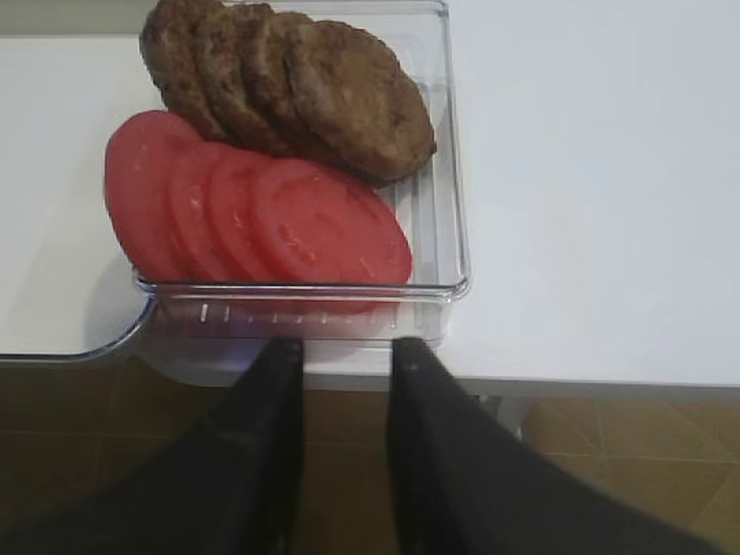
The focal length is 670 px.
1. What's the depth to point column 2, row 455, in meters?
1.084 m
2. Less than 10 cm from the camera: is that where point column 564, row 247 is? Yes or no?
no
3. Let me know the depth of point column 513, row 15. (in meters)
0.422 m
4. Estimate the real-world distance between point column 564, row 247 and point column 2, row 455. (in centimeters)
106.6 cm
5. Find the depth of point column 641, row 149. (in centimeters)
35.8 cm
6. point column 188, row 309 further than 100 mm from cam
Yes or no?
yes
